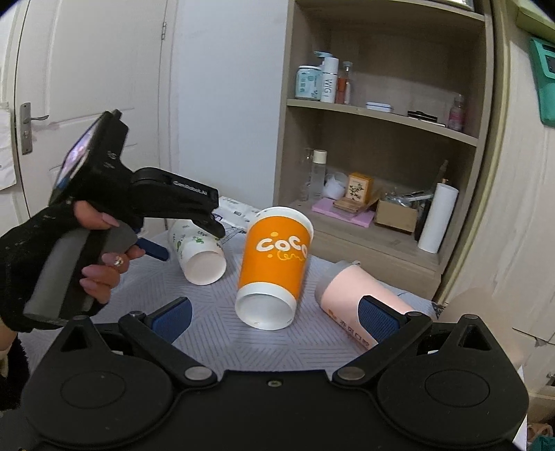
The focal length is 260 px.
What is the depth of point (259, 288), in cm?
23.3
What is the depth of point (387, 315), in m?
0.10
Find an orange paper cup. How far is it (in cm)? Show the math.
Location: (280, 233)
Endpoints: (242, 261), (303, 274)
Apparent size = sqrt((303 - 242)^2 + (274 - 261)^2) = 62 px
Real size ≈ 6.7 cm
Depth = focal length * real size / apparent size = 260 * 6.7 / 62 = 28.1 cm
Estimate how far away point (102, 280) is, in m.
0.16
